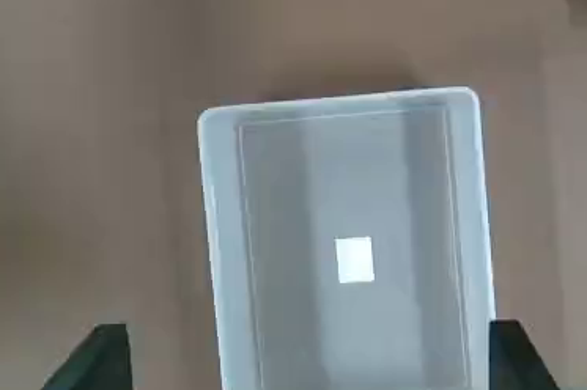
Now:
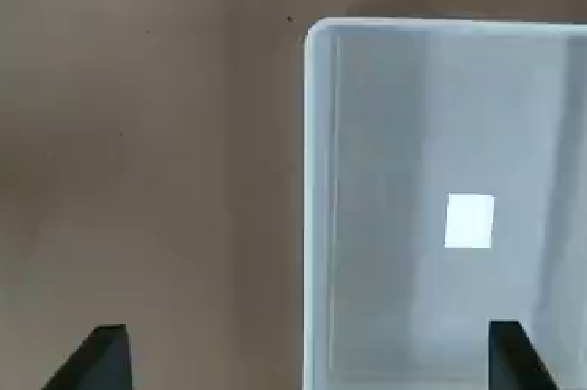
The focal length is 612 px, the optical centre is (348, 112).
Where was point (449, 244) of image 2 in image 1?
[342, 280]
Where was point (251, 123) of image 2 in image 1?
[183, 198]
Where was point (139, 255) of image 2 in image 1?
[105, 313]
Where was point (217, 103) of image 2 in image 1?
[158, 185]
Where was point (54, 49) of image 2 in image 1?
[40, 158]
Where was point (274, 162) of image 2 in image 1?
[202, 226]
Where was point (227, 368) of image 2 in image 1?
out of view
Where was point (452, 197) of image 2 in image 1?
[338, 241]
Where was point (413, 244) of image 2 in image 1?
[314, 282]
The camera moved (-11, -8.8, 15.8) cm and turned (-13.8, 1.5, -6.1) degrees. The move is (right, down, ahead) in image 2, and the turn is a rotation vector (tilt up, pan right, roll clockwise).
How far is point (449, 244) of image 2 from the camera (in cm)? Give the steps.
Match in image 1: (342, 280)
Lens distortion: small
With the camera's turn undone = (342, 280) rotated by (13.8, -1.5, 6.1) degrees = (317, 127)
Parallax in x = 317 - 449 = -132 px
Pixels from centre = 317 - 348 = -31 px
Depth = (focal length · move right - pixels from centre · move ahead) / parallax = (612 · (-11) - (-31) · 15.8) / (-132) = (-6732 - (-489.8)) / (-132) = -6242.2 / (-132) = 47.3 cm
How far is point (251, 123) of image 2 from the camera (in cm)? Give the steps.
Match in image 1: (183, 198)
Lens distortion: small
With the camera's turn undone = (183, 198) rotated by (13.8, -1.5, 6.1) degrees = (165, 31)
Parallax in y = 31 - 123 = -92 px
Pixels from centre = 31 - 112 = -81 px
Depth = (focal length · move down - pixels from centre · move ahead) / parallax = (612 · (-8.8) - (-81) · 15.8) / (-92) = (-5385.6 - (-1279.8)) / (-92) = -4105.8 / (-92) = 44.6 cm
